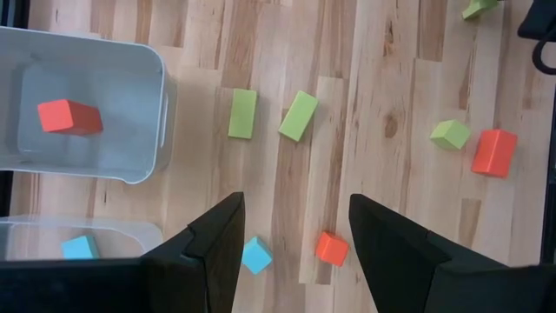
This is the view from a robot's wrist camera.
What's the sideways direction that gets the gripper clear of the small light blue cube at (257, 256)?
right
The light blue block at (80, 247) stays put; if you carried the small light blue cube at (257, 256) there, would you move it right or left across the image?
left
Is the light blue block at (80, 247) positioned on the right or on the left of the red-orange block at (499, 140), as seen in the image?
left
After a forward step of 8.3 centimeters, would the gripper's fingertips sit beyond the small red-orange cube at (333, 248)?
no
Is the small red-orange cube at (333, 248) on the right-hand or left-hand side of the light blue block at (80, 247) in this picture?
right
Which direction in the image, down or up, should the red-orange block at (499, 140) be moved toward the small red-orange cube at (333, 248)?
down
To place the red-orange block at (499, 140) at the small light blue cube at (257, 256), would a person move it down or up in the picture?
down
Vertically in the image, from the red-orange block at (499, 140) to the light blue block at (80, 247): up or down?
down
